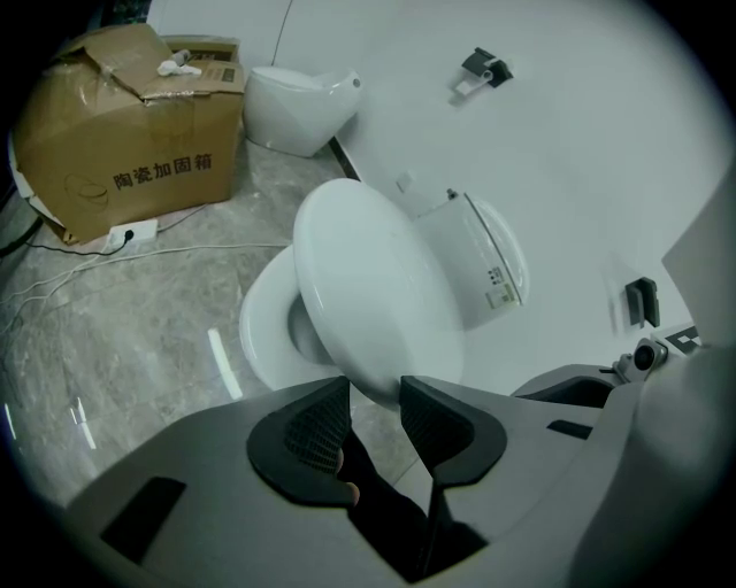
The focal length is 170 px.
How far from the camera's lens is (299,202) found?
32.24 inches

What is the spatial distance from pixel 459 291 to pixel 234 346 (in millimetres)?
732

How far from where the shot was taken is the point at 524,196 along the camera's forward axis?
497mm

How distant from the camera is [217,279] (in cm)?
49.5

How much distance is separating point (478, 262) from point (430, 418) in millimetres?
494

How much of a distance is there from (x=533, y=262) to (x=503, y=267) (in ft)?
0.99

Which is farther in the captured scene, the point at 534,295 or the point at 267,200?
the point at 267,200

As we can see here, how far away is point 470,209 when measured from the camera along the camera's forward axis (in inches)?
16.94

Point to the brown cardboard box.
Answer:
[128, 151]

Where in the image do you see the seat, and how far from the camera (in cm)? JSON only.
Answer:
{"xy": [259, 334], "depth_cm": 19.8}

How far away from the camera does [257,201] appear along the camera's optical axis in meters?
0.67

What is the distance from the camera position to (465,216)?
44.2 cm

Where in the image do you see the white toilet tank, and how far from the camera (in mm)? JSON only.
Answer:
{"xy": [477, 231], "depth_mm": 435}

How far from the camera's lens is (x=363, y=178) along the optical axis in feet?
3.43

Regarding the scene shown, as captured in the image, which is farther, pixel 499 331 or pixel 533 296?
pixel 499 331

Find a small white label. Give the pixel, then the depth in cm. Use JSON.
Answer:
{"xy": [497, 288], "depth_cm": 43.2}

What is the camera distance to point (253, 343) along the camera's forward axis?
18.8 cm

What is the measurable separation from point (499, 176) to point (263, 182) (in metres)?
1.10

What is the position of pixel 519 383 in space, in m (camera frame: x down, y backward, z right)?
(0.439, -0.646, 0.712)

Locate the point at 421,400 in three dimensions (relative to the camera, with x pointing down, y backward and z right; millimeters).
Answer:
(52, -76, 24)
